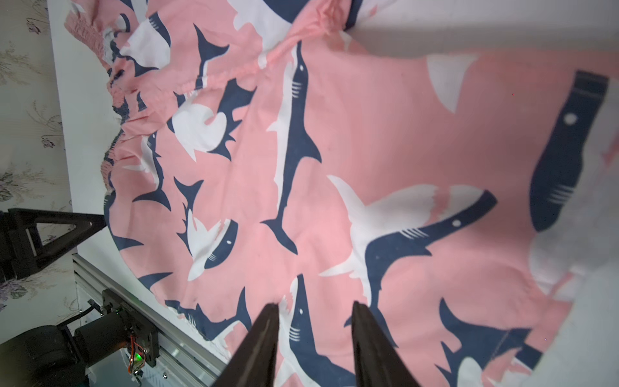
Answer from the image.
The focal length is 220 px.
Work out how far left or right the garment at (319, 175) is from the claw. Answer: Right 0.7 centimetres.
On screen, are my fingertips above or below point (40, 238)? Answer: Below.
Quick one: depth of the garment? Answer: About 17.4 centimetres.
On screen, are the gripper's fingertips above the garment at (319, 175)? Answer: No.
